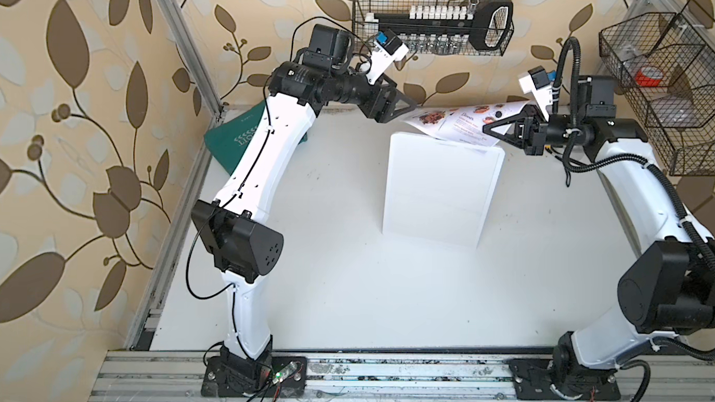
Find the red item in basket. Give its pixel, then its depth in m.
(646, 76), 0.821 m
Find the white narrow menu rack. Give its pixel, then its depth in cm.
(421, 174), 78.1 cm
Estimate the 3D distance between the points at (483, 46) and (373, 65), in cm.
35.7
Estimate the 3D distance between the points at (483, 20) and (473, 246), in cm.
52.0
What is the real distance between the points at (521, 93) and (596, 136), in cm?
14.1
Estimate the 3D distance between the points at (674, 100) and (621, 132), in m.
0.326
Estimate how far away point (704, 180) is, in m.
0.777
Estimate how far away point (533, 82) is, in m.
0.659
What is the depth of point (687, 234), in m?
0.456
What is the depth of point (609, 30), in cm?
85.5
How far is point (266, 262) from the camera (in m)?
0.541
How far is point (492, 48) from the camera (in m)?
0.910
